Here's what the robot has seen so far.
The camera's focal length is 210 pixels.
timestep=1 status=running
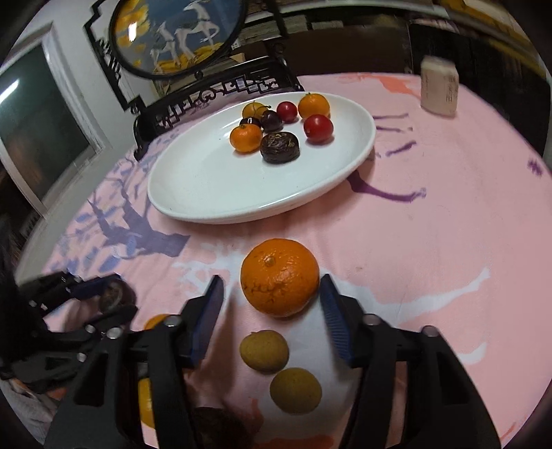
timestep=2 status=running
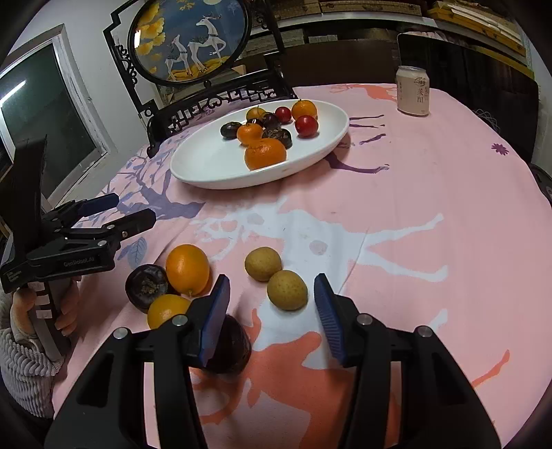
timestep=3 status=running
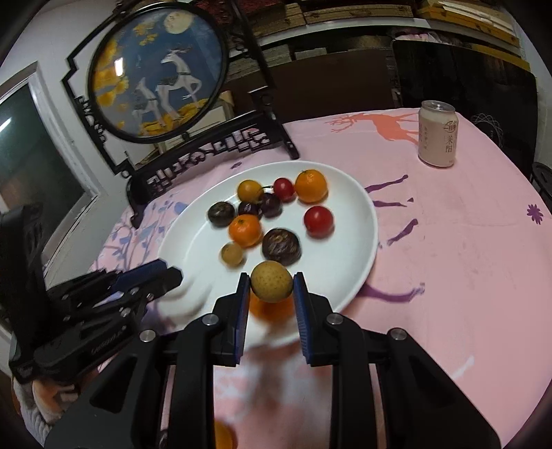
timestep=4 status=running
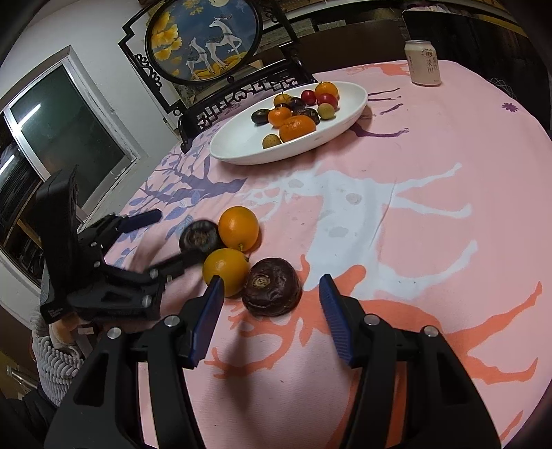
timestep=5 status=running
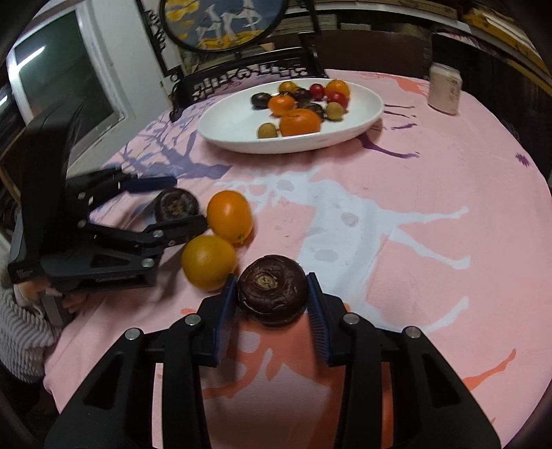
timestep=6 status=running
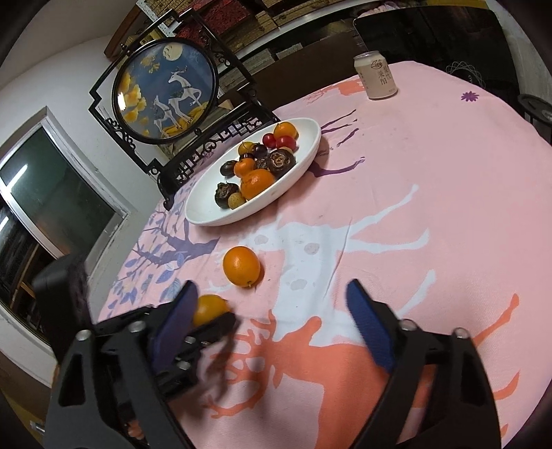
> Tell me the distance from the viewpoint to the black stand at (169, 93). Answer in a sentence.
It's about 16.8in away.
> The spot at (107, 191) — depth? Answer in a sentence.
I'd estimate 43.9in.
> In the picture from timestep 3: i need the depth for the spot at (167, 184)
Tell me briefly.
Somewhere near 17.4in.
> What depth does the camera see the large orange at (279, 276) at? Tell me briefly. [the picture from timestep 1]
Roughly 4.0in from the viewpoint.
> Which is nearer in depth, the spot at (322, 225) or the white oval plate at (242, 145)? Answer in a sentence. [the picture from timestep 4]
The spot at (322, 225) is closer to the camera.
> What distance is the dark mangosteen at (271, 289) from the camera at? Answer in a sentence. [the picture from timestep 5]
The camera is 4.2in from the dark mangosteen at (271, 289).
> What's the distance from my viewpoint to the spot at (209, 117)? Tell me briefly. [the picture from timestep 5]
Estimated at 11.0in.
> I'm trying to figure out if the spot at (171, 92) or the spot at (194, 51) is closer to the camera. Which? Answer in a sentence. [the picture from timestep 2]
The spot at (194, 51) is closer.
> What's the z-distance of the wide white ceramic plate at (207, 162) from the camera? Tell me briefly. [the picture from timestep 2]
11.6in or so.
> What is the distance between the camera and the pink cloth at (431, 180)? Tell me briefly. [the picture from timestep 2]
Estimated at 6.7in.
